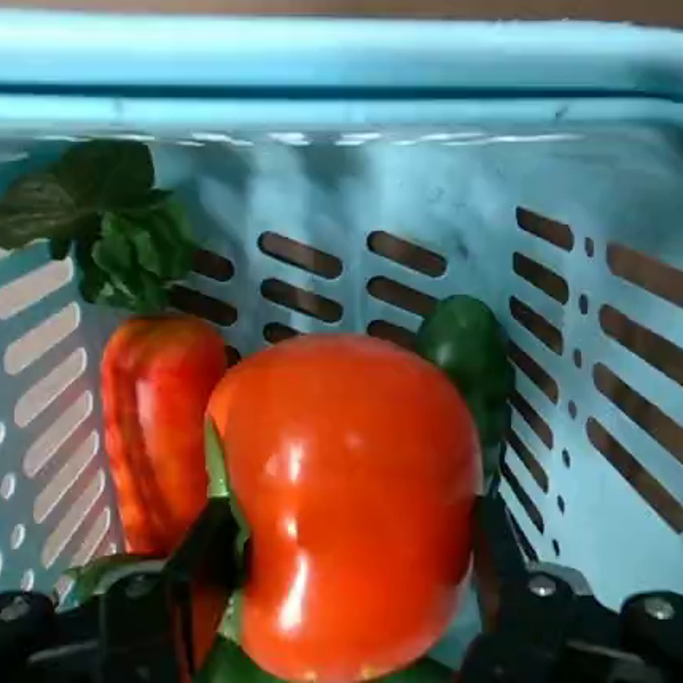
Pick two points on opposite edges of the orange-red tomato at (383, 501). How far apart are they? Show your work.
Actual size ≈ 5.4 cm
Opposite edges: (246, 522), (477, 487)
Size in pixels = sqrt((477 - 246)^2 + (522 - 487)^2) = 234 px
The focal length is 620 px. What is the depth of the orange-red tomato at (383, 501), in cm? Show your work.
Distance from the camera = focal length * actual size / size in pixels = 620 * 5.4 / 234 = 14.3 cm
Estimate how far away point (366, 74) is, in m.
0.078
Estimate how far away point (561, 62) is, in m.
0.080
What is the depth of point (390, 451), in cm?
13.5
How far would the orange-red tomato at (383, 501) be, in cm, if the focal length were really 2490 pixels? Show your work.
Distance from the camera = focal length * actual size / size in pixels = 2490 * 5.4 / 234 = 57.5 cm
